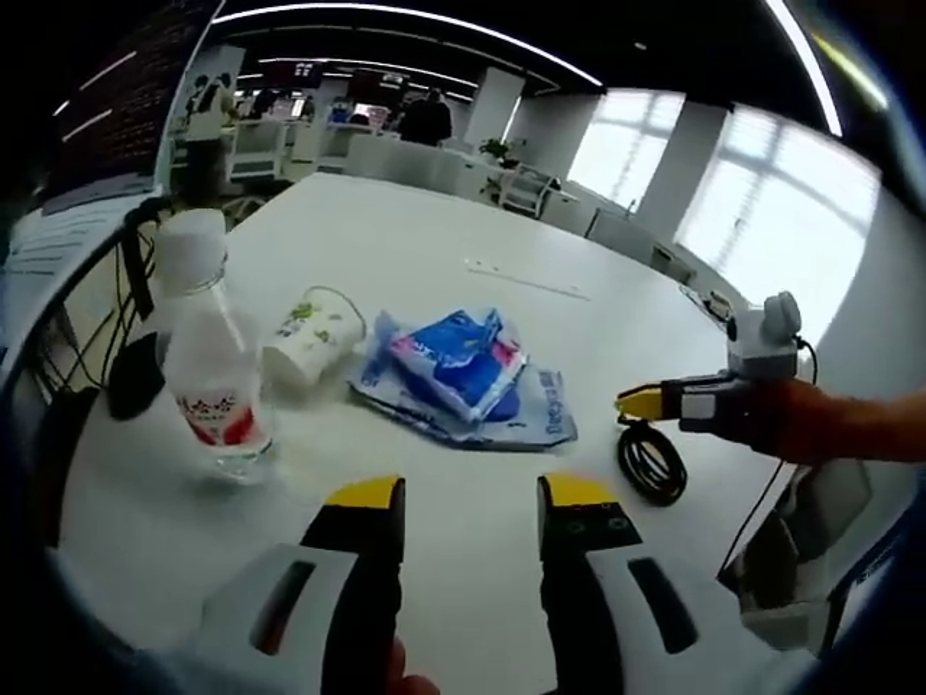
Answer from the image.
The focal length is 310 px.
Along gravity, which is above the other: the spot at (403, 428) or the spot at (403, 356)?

The spot at (403, 356)

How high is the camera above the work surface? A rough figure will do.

213mm

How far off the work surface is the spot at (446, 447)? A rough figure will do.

0mm

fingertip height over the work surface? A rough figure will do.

102mm

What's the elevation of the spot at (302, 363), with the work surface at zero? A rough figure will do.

46mm

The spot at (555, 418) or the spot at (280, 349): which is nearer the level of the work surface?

The spot at (555, 418)

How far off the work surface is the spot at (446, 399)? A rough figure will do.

26mm

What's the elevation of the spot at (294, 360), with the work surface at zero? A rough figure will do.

50mm

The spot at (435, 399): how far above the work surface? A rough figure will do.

17mm

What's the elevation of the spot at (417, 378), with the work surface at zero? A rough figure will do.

23mm

